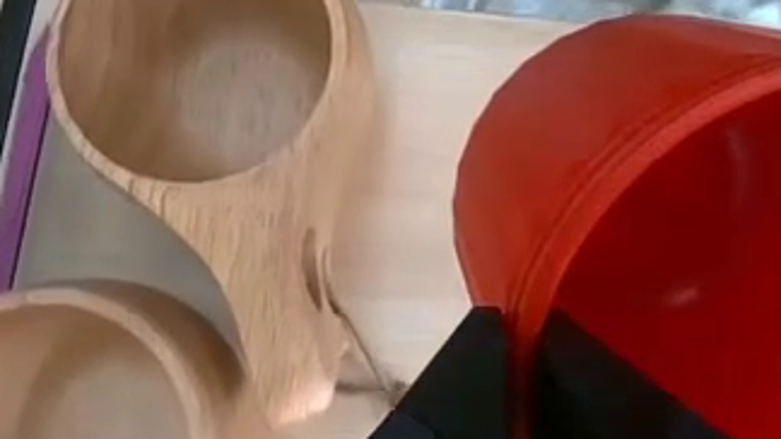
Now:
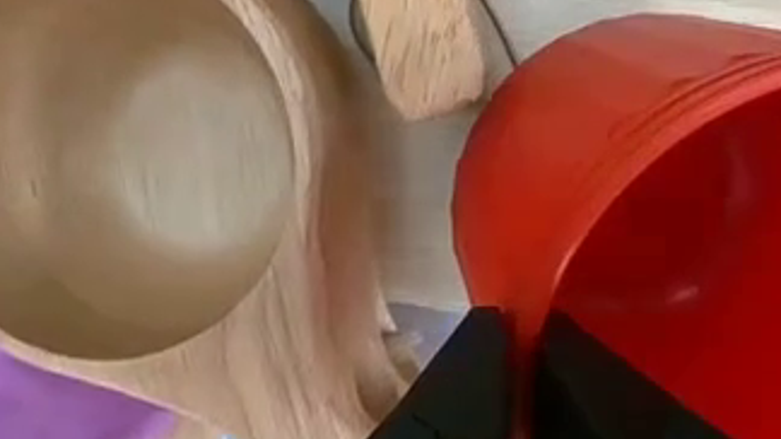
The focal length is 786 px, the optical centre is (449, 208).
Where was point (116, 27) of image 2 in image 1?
[62, 344]
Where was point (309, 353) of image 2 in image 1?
out of view
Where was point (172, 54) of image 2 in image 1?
[104, 360]
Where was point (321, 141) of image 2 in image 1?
out of view
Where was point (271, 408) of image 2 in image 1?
out of view
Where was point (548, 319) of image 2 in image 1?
on the gripper
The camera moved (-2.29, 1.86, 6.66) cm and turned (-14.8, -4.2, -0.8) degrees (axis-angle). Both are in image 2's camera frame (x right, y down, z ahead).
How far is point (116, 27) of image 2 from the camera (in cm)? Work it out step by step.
In image 1: (62, 344)
Lens distortion: small
With the camera's turn undone = (62, 344) rotated by (14.8, 4.2, 0.8) degrees = (134, 134)
Shift in y = 134 - 27 = 107 px
Pixels from centre = 134 - 208 = -74 px
Depth = (focal length * move down - pixels from centre * move ahead) / shift = (786 * 1.86 - (-74) * 6.66) / 107 = (1461.96 - (-492.84)) / 107 = 1954.8 / 107 = 18.3 cm
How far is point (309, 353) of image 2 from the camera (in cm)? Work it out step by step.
In image 1: out of view, so can't triangulate
Depth by eye ~ 14.9 cm
